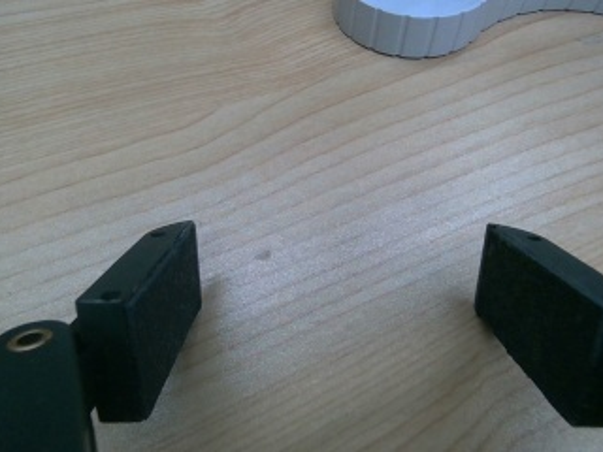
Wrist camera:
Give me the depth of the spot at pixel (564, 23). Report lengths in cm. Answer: 16.5 centimetres
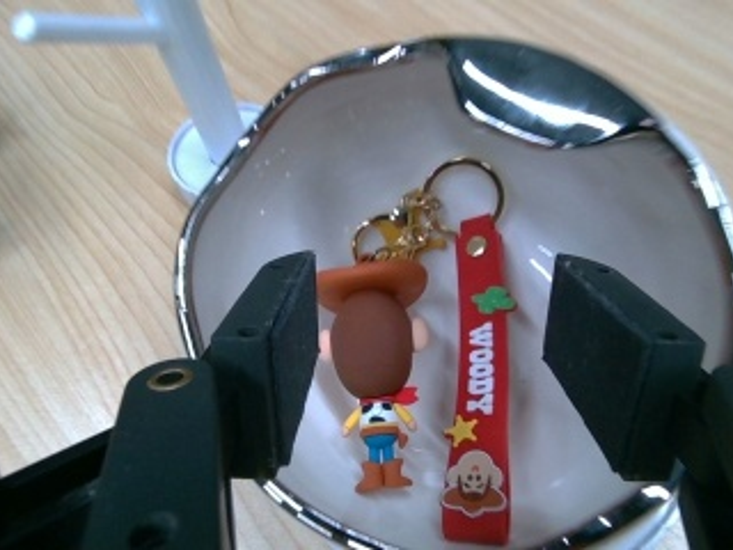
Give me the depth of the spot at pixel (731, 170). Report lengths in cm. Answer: 22.7 centimetres
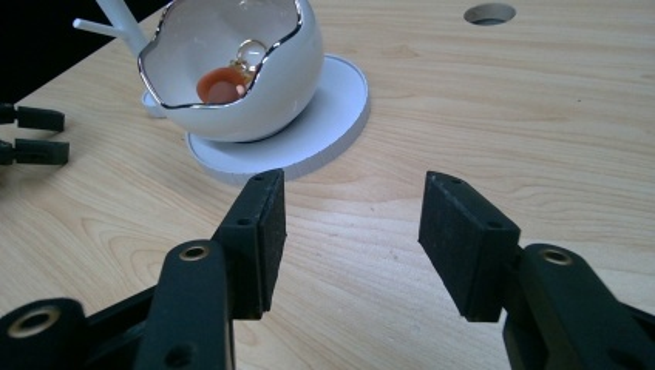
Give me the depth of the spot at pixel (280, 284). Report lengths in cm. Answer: 20.4 centimetres
